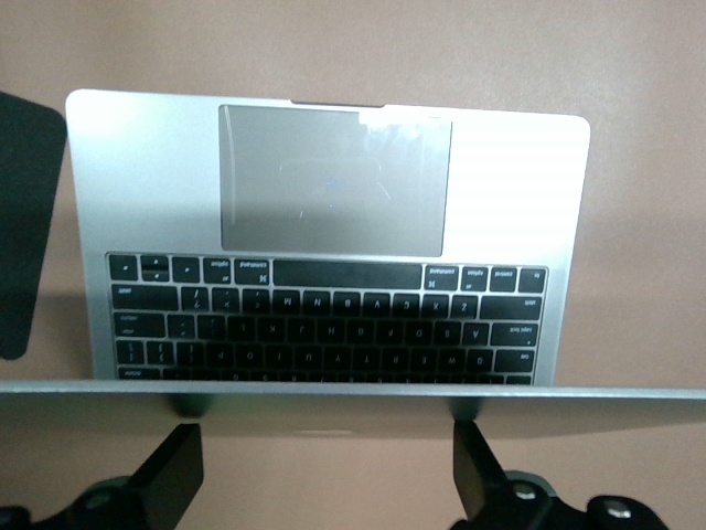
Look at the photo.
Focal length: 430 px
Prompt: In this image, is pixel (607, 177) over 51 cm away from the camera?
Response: no

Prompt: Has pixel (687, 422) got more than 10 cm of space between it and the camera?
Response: yes

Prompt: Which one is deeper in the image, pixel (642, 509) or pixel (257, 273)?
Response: pixel (257, 273)

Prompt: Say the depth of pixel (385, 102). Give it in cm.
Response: 25.3 cm

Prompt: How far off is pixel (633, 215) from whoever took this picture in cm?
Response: 27.4 cm

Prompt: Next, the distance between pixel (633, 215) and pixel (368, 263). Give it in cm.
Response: 17.4 cm

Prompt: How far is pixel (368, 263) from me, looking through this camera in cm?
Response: 26.4 cm

